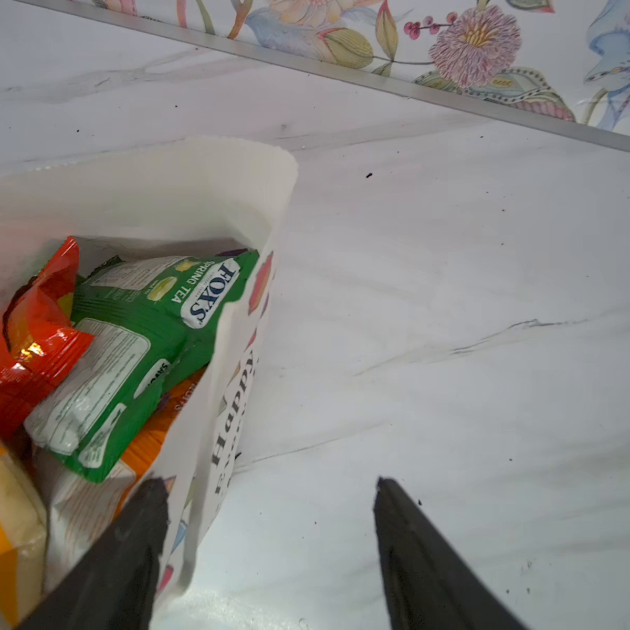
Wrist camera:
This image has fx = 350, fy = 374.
Query: If you had to nudge the red-orange foil pack into the gripper's reach, which direction, right or left, in the camera frame would you nudge it?
Result: right
Query: Which side border of the image, left or right, has more space between it and the red-orange foil pack?
Result: right
